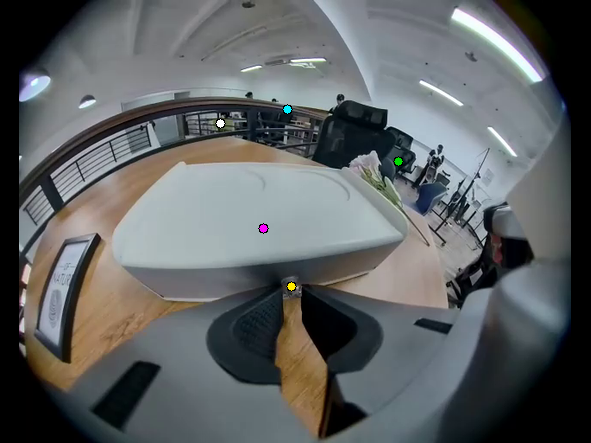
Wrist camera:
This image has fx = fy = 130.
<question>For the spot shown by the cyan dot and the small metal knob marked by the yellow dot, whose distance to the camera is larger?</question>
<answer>spot shown by the cyan dot</answer>
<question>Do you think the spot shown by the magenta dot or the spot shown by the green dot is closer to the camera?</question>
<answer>spot shown by the magenta dot</answer>
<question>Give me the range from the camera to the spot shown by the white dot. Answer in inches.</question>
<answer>106.9</answer>
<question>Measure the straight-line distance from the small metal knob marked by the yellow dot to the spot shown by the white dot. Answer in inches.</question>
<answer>165.4</answer>
